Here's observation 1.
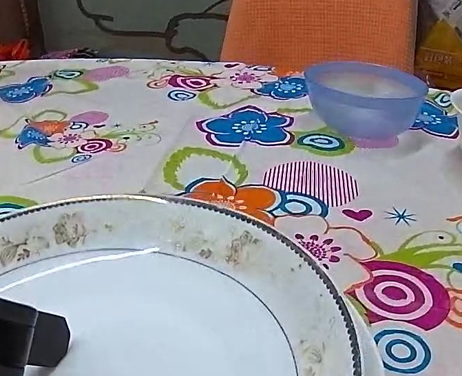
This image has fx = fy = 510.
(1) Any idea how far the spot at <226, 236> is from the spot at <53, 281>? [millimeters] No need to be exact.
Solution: 73
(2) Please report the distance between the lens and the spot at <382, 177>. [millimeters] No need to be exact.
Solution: 341
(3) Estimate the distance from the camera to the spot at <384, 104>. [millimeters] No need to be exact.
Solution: 356
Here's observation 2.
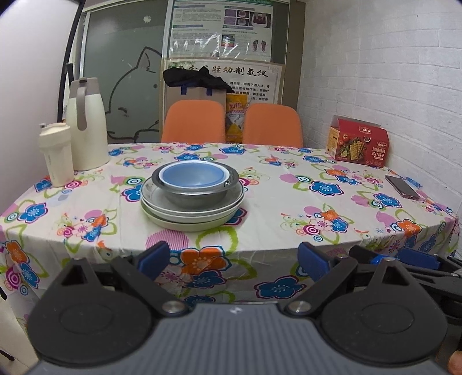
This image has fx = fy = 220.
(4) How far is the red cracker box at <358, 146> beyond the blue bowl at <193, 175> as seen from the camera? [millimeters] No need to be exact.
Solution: 315
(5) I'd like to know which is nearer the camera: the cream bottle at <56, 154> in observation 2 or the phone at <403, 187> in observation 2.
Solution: cream bottle
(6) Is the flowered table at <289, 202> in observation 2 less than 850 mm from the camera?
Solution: Yes
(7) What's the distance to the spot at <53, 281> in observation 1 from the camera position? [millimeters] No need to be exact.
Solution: 195
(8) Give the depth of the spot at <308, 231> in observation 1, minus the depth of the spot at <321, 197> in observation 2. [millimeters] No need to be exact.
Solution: -158
